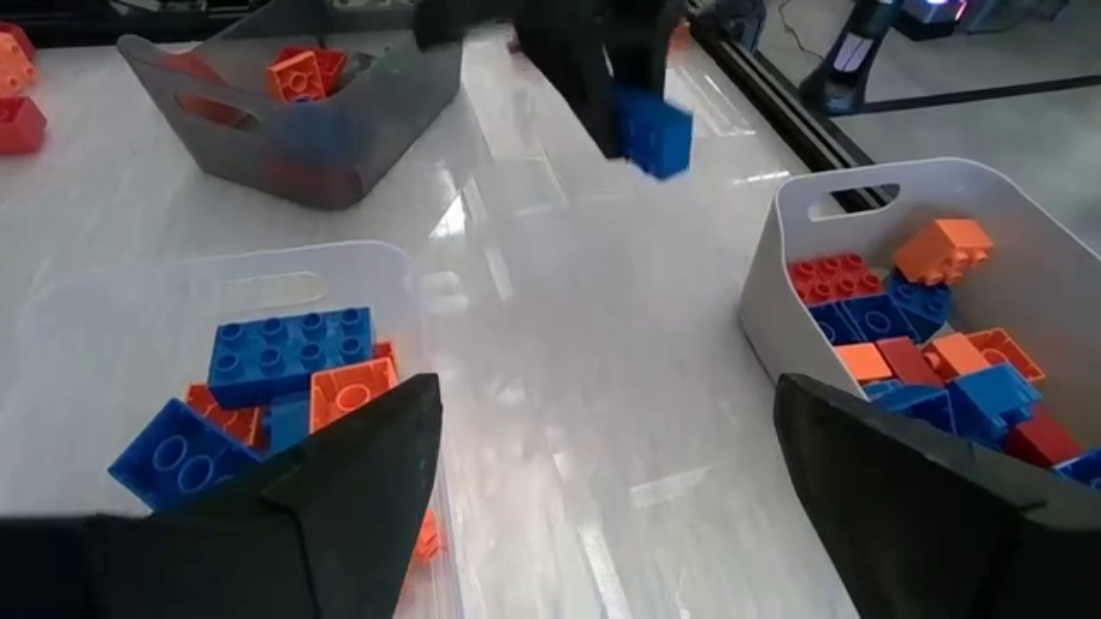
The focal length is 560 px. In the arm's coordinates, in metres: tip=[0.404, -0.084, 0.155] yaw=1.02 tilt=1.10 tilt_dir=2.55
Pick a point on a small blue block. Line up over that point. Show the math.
Small blue block: pixel (922, 301)
Spot straight below the gripper: (551, 613)
Offset right in the image ≈ 0.204 m
Offset up in the image ≈ 0.151 m
Image right, in the arm's axes = (cos(yaw), sin(yaw)) = (cos(1.02), sin(1.02)) = (0.523, 0.852)
Image up, in the arm's axes = (-sin(yaw), cos(yaw)) = (-0.852, 0.523)
Move = offset right × image right + offset up × image up = 0.204 × (0.523, 0.852) + 0.151 × (-0.852, 0.523) = (-0.022, 0.253) m
New position = tip + move = (0.404, -0.084) + (-0.022, 0.253) = (0.382, 0.169) m
Distance to move = √((-0.022)² + 0.253²) = 0.254 m
Lined up before moving (within 0.02 m)? 0.254 ≥ 0.02, so no
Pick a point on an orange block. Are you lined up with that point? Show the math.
Orange block: pixel (947, 250)
Spot straight below the gripper: (551, 613)
Offset right in the image ≈ 0.204 m
Offset up in the image ≈ 0.161 m
Image right, in the arm's axes = (cos(yaw), sin(yaw)) = (cos(1.02), sin(1.02)) = (0.523, 0.852)
Image up, in the arm's axes = (-sin(yaw), cos(yaw)) = (-0.852, 0.523)
Move = offset right × image right + offset up × image up = 0.204 × (0.523, 0.852) + 0.161 × (-0.852, 0.523) = (-0.030, 0.258) m
New position = tip + move = (0.404, -0.084) + (-0.030, 0.258) = (0.374, 0.174) m
Distance to move = √((-0.030)² + 0.258²) = 0.260 m
Lined up (within 0.02 m)? 0.260 ≥ 0.02, so no
